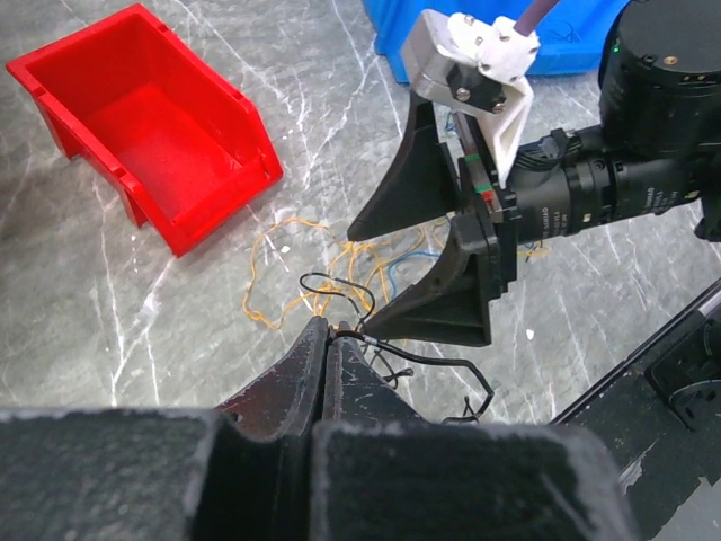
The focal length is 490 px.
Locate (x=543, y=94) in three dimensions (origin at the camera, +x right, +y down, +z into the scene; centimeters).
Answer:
(22.6, -21.8, 60.2)

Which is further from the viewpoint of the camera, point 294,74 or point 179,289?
point 294,74

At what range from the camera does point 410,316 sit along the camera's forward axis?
0.939ft

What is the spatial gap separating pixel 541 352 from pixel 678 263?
226 millimetres

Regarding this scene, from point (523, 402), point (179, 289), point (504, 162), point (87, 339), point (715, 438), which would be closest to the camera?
point (504, 162)

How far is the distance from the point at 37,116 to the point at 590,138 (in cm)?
44.7

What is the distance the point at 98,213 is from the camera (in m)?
0.41

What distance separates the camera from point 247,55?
1.672 feet

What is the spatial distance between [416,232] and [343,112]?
0.15 meters

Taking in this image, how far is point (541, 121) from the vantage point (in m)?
0.58

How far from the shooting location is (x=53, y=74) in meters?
0.38

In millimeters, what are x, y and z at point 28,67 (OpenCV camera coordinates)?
(-247, -151, 355)

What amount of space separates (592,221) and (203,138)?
13.68 inches

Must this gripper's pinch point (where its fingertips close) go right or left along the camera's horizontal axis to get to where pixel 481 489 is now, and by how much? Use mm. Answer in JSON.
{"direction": "right", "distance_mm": 16}

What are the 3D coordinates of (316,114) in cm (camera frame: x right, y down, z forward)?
(-4.6, -16.1, 50.3)

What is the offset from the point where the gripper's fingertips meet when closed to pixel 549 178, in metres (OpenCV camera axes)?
(0.108, -0.067, 0.109)

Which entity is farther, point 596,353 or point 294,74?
point 294,74

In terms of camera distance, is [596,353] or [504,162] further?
[596,353]

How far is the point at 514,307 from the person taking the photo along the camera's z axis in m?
0.47

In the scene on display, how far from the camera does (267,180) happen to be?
424mm

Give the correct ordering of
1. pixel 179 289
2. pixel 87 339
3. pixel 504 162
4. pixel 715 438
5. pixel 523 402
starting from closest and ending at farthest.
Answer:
pixel 504 162, pixel 87 339, pixel 179 289, pixel 523 402, pixel 715 438

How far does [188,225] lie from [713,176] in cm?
34.5

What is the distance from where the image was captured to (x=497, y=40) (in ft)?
0.68

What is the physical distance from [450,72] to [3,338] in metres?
0.36

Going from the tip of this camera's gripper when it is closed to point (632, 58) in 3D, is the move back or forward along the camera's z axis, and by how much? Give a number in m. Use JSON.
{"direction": "forward", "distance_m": 0.052}

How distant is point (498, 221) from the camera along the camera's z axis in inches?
9.24

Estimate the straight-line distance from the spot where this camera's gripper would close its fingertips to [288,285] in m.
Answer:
0.28
